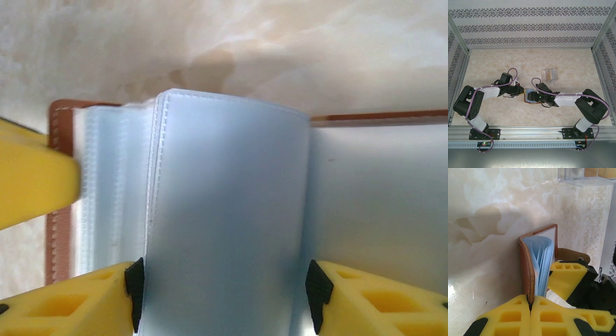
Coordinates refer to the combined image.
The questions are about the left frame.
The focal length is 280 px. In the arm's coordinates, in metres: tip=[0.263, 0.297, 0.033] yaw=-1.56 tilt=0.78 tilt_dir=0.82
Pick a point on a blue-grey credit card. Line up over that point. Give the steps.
Blue-grey credit card: pixel (228, 210)
Where the gripper would land: (225, 275)
Gap right in the image ≈ 0.003 m
Gap up in the image ≈ 0.023 m
Image right, in the arm's axes = (cos(yaw), sin(yaw)) = (cos(-1.56), sin(-1.56)) = (0.011, -1.000)
Image up, in the arm's axes = (-sin(yaw), cos(yaw)) = (1.000, 0.011)
Move = gap right × image right + gap up × image up = 0.003 × (0.011, -1.000) + 0.023 × (1.000, 0.011) = (0.023, -0.003) m
Goal = tip + move = (0.263, 0.297) + (0.023, -0.003) = (0.286, 0.294) m
Length of the move = √(0.023² + (-0.003)²) = 0.023 m
Lined up already (within 0.02 m)? 0.023 ≥ 0.02, so no
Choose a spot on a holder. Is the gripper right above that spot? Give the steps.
Holder: pixel (60, 126)
Where the gripper would land: (225, 275)
Gap right in the image ≈ -0.047 m
Gap up in the image ≈ 0.052 m
Image right, in the arm's axes = (cos(yaw), sin(yaw)) = (cos(-1.56), sin(-1.56)) = (0.011, -1.000)
Image up, in the arm's axes = (-sin(yaw), cos(yaw)) = (1.000, 0.011)
Move = gap right × image right + gap up × image up = -0.047 × (0.011, -1.000) + 0.052 × (1.000, 0.011) = (0.051, 0.048) m
Goal = tip + move = (0.263, 0.297) + (0.051, 0.048) = (0.314, 0.345) m
Length of the move = √(0.051² + 0.048²) = 0.070 m
Lined up (within 0.02 m)? 0.070 ≥ 0.02, so no
